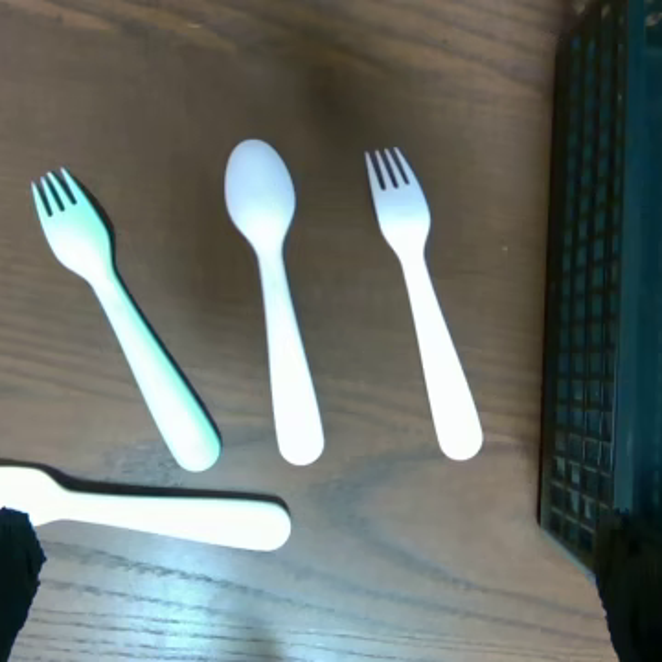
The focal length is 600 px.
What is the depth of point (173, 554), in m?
0.281
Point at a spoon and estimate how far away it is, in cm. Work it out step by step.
Location: (258, 184)
Endpoints: (248, 140), (312, 461)
Apparent size = sqrt((312 - 248)**2 + (461 - 140)**2) = 327 px
True size ~ 16.0 cm
Depth = focal length * true size / apparent size = 600 * 16.0 / 327 = 29.4 cm
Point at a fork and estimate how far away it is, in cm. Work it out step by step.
Location: (398, 194)
Endpoints: (386, 151), (469, 456)
Apparent size = sqrt((469 - 386)**2 + (456 - 151)**2) = 316 px
True size ~ 15.8 cm
Depth = focal length * true size / apparent size = 600 * 15.8 / 316 = 30.0 cm
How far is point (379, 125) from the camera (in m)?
0.304
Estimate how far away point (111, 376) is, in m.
0.283
